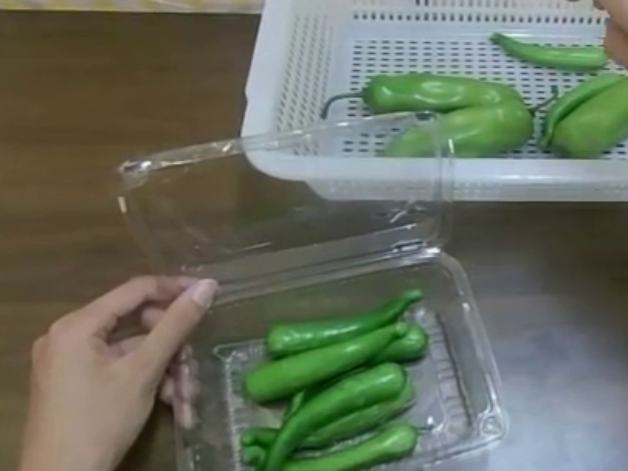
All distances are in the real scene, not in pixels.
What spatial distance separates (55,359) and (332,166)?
18.1 centimetres

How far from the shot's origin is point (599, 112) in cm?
54.6

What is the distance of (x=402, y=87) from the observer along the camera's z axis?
57.6 cm

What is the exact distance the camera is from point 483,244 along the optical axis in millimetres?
551

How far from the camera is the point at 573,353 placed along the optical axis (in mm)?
497

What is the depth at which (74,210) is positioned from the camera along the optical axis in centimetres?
60.5

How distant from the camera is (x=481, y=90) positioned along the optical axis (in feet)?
1.873

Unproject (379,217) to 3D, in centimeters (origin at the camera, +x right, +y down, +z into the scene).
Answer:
(4.0, -1.2, 47.9)

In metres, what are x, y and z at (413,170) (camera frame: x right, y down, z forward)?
(0.060, -0.044, 0.470)

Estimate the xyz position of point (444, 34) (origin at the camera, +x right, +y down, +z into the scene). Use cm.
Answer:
(11.1, -19.4, 63.9)

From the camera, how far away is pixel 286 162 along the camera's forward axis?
47.4 centimetres

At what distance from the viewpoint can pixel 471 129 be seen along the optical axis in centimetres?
54.6

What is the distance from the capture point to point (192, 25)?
71.4 cm
